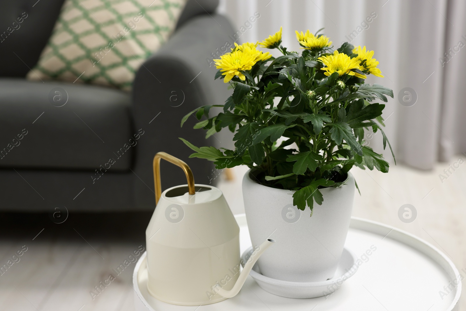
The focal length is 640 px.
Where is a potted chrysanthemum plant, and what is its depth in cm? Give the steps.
Pixel: (298, 145)
Edges: (297, 31), (298, 281)
Span in the image = √((298 - 297)² + (281 - 31)²) = 250 px
Real span ≈ 37.6 cm
Depth = focal length · real span / span in the image = 640 · 37.6 / 250 = 96.3 cm
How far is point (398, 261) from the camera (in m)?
1.105
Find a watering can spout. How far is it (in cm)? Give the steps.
Pixel: (245, 271)
Edges: (223, 296), (271, 238)
Span in the image = √((271 - 223)² + (296 - 238)²) = 75 px
Real span ≈ 11.4 cm
Depth = focal length · real span / span in the image = 640 · 11.4 / 75 = 97.3 cm
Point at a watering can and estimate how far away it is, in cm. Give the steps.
Pixel: (193, 243)
Edges: (169, 154), (208, 303)
Span in the image = √((208 - 169)² + (303 - 154)²) = 154 px
Real span ≈ 23.5 cm
Depth = focal length · real span / span in the image = 640 · 23.5 / 154 = 97.7 cm
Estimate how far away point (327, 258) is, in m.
0.995
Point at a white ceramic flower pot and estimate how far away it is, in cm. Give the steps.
Pixel: (298, 230)
Edges: (245, 212), (343, 244)
Span in the image = √((343 - 245)² + (244 - 212)²) = 103 px
Real span ≈ 15.7 cm
Depth = focal length · real span / span in the image = 640 · 15.7 / 103 = 97.6 cm
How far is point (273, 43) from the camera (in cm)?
104.4
